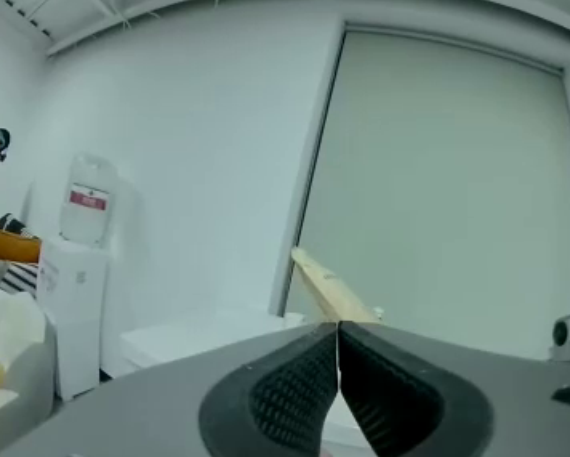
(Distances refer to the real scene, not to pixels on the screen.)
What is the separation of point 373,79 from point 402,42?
39.4 cm

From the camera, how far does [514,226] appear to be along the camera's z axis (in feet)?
2.78

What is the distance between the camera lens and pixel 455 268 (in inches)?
36.16

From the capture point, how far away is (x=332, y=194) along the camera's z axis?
1135 mm

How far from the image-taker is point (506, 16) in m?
0.79

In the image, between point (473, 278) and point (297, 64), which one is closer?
point (473, 278)

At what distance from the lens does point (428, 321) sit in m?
0.93

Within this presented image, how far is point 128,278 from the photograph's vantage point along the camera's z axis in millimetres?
1235

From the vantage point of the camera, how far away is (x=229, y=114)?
119.6cm

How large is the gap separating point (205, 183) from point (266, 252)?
0.46m

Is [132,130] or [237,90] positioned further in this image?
[132,130]

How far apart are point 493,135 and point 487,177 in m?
0.27

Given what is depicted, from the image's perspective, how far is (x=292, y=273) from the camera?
1.15 metres

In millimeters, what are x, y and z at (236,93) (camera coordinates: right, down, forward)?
(-286, -715, 1209)

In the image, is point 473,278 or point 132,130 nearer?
point 473,278

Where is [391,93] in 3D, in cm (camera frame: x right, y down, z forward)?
(56.3, -75.1, 112.4)

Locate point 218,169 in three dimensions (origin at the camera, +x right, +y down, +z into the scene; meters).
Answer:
(-0.326, -0.281, 1.160)

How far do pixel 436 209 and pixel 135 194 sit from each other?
1585 millimetres

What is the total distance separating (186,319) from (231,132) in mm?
868

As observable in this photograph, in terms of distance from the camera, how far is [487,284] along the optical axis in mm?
861

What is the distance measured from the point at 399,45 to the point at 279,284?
1567 mm
